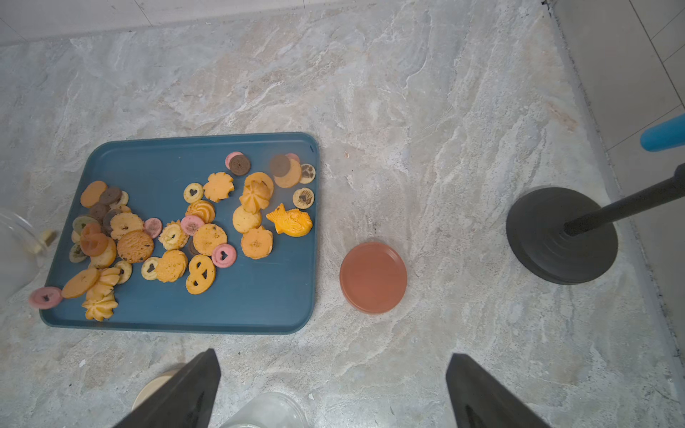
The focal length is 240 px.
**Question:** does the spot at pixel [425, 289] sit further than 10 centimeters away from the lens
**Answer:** yes

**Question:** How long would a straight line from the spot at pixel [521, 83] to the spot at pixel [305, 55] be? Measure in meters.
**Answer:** about 0.357 meters

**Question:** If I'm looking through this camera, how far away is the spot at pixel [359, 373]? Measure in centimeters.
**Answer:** about 28.4 centimeters

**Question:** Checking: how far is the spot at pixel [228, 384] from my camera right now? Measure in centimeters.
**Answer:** about 29.3 centimeters

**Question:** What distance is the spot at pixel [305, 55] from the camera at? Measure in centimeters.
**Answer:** about 42.9 centimeters

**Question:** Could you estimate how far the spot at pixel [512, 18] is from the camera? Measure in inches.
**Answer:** about 16.1 inches

